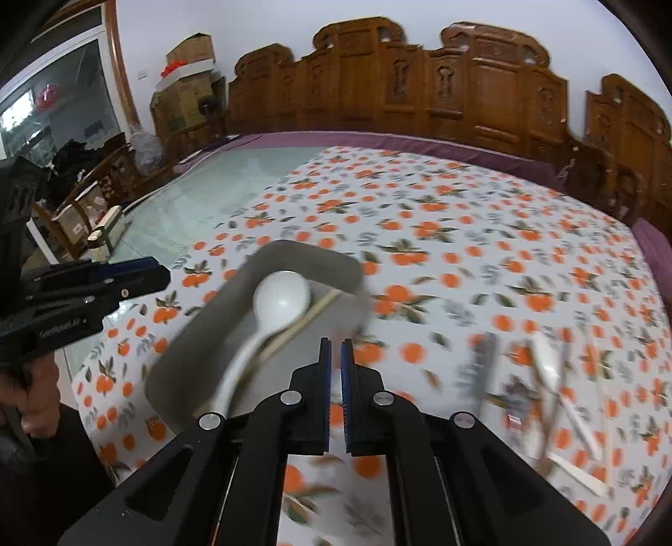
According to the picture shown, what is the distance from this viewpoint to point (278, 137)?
4.206 ft

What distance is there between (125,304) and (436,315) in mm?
442

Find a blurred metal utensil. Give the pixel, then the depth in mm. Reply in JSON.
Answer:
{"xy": [479, 365], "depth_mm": 198}

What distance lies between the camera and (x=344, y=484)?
0.488 feet

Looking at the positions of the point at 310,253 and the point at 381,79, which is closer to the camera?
the point at 310,253

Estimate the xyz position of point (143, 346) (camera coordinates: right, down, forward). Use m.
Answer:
(-0.241, 0.079, 0.256)

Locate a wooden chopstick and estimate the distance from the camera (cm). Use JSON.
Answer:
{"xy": [311, 317], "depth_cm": 25.6}

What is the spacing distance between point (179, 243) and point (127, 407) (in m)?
0.311

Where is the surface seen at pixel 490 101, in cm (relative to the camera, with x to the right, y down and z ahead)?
(68.2, -79.7, 76.1)

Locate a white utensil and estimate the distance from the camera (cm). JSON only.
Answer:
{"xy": [546, 367], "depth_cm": 17.5}

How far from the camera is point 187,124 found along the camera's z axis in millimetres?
1355

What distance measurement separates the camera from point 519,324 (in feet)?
0.712

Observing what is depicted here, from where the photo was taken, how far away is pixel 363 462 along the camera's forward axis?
15.9 cm

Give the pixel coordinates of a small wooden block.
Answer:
[105, 233]

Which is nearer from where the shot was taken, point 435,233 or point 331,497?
point 331,497

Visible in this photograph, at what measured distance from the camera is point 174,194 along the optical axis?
2.033ft

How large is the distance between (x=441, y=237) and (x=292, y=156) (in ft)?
1.618

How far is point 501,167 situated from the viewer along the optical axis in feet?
2.435

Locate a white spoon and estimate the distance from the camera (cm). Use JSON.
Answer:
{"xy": [282, 296], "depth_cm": 25.2}

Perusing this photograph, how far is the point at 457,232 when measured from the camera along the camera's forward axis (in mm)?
327

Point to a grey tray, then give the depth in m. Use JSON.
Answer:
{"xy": [198, 336], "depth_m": 0.215}

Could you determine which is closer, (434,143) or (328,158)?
(328,158)

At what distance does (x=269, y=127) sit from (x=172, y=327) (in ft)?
5.244
